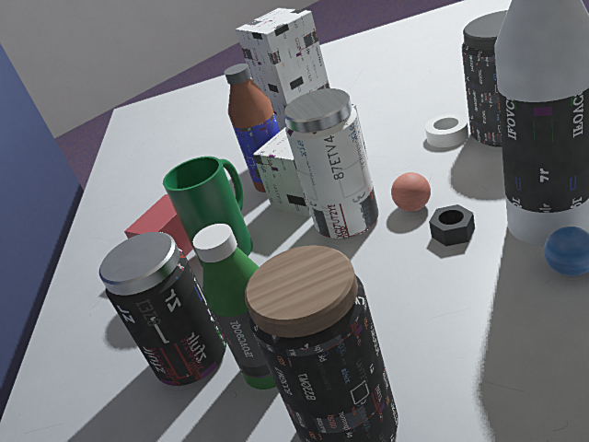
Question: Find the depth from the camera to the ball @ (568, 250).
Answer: I'd estimate 19.0 inches.

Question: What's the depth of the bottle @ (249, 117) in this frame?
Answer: Its depth is about 27.3 inches.

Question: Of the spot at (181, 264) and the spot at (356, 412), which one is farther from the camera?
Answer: That would be the spot at (181, 264).

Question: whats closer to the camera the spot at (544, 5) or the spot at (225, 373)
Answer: Going with the spot at (544, 5).

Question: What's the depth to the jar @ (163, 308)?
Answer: The jar @ (163, 308) sits about 18.4 inches away.

